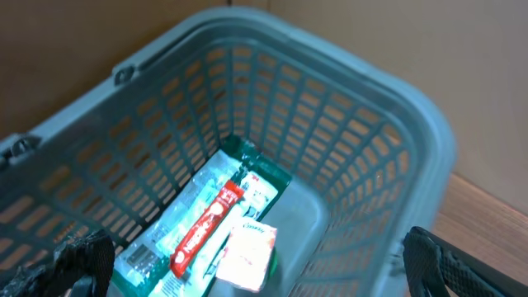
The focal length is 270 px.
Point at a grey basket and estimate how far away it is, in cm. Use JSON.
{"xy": [237, 75], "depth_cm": 35.8}
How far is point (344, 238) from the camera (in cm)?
31.1
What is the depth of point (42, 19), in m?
0.249
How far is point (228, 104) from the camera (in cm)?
40.3
